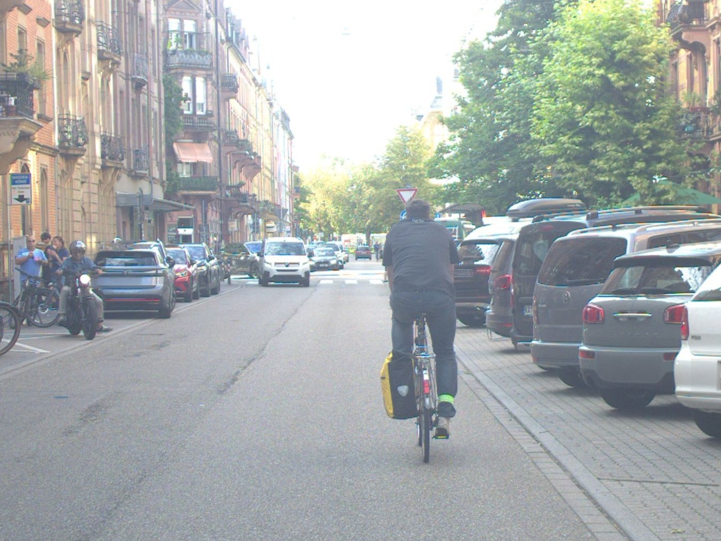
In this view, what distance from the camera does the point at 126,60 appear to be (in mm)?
61444

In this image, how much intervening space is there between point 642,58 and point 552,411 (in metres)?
39.0

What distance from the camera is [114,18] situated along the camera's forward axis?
61422 millimetres

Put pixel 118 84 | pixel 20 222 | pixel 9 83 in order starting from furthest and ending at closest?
pixel 118 84
pixel 20 222
pixel 9 83

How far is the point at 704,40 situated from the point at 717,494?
5266 cm

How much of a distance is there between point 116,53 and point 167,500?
165 feet

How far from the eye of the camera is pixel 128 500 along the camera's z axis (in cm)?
1095

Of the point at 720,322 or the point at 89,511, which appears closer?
the point at 89,511

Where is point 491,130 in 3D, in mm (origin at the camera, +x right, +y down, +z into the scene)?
(5313, -5621, 74778)

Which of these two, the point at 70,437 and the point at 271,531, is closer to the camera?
the point at 271,531

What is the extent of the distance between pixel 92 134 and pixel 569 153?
16.4 metres

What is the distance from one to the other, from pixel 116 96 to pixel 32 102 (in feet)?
70.2

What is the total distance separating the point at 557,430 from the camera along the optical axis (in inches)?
590

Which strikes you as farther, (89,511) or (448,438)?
(448,438)

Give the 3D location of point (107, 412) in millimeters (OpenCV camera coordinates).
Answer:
(-2282, 1270, 16616)

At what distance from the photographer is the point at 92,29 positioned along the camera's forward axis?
2103 inches

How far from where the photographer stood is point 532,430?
597 inches

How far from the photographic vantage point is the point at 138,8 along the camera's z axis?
6794cm

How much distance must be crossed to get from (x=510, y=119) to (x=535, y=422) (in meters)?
52.3

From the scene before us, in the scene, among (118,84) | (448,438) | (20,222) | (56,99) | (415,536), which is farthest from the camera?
(118,84)

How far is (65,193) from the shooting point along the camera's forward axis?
5080cm

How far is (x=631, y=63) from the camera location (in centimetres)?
5440

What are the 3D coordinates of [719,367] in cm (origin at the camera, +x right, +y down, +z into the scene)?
(252, 68, 1298)
